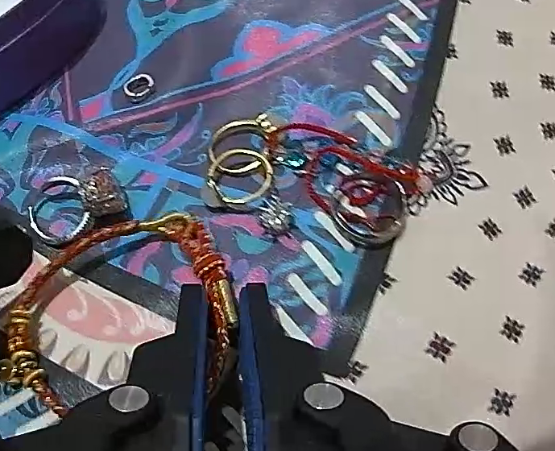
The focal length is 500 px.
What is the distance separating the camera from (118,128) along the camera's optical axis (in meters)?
0.16

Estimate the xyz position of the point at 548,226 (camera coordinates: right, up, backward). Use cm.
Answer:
(8.2, -0.2, -13.4)

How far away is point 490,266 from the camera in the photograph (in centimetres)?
13.1

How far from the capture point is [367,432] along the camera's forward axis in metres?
0.07

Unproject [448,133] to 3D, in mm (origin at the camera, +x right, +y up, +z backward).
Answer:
(56, 29, -153)

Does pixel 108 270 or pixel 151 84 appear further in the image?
pixel 151 84

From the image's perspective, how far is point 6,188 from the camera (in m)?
0.14

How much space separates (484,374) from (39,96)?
0.17 metres

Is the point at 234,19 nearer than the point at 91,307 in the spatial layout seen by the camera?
No

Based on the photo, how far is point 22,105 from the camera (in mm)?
163

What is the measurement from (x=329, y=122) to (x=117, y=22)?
3.92 inches

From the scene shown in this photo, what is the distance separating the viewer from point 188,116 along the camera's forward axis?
159mm

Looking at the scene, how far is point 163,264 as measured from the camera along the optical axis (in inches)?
5.19

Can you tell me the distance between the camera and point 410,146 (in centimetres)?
15.3

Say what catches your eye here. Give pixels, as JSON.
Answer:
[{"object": "bracelet", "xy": [101, 259]}]

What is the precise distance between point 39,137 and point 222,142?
0.06 meters

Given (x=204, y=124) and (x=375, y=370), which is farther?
(x=204, y=124)

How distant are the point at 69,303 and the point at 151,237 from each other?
0.098 feet
